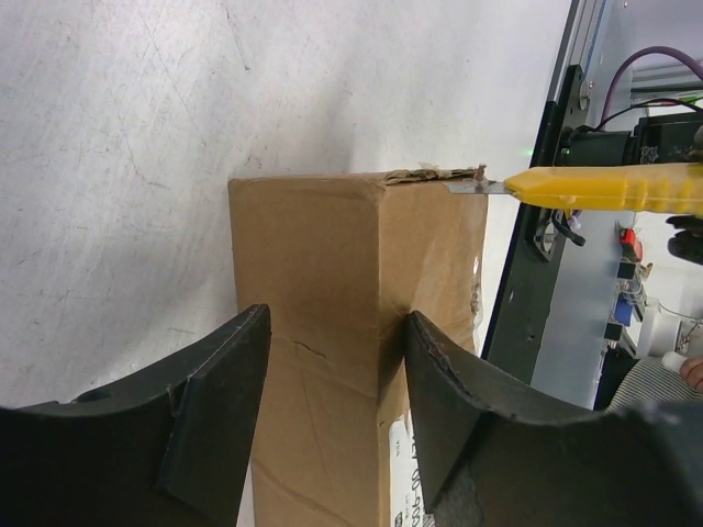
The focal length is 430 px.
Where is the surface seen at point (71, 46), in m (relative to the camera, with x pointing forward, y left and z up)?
(0.121, 0.078, 0.063)

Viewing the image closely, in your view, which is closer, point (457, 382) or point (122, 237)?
point (457, 382)

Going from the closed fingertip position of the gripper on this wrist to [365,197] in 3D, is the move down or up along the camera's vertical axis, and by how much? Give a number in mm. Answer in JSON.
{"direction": "up", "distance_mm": 37}

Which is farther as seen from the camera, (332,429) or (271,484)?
(271,484)

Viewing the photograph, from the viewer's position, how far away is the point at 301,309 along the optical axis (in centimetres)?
14.8

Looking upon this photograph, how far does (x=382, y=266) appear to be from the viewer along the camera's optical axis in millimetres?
125

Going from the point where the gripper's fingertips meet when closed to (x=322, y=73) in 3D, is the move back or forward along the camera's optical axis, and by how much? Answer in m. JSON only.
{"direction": "forward", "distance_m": 0.042}

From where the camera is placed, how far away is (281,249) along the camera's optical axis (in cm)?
14.8

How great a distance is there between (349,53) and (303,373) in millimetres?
148

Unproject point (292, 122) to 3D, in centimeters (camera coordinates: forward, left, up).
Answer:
(18.3, 2.4, 6.2)

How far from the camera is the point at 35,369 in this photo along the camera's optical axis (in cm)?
12.5

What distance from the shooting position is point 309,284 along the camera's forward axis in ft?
0.469

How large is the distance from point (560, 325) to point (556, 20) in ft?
1.139

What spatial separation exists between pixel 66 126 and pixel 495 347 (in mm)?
363

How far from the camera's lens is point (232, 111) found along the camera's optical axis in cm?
16.1

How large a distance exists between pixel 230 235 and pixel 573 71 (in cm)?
42.7

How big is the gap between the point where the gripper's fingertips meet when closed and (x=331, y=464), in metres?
0.053

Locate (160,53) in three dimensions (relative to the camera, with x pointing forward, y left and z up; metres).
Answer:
(0.139, 0.061, 0.070)

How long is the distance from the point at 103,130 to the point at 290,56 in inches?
3.26

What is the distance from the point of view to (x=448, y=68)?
26.8cm

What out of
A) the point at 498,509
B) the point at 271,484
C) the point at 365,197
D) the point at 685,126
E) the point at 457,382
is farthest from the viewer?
the point at 685,126

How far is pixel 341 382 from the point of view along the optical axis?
0.466ft

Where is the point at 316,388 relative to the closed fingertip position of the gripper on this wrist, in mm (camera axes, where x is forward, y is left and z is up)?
(1, 6, -24)

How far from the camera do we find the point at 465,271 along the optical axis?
0.176 meters

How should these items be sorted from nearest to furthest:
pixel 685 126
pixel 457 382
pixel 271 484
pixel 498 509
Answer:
pixel 498 509 → pixel 457 382 → pixel 271 484 → pixel 685 126

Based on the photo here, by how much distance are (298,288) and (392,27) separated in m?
0.157

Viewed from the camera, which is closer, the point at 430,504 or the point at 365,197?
the point at 430,504
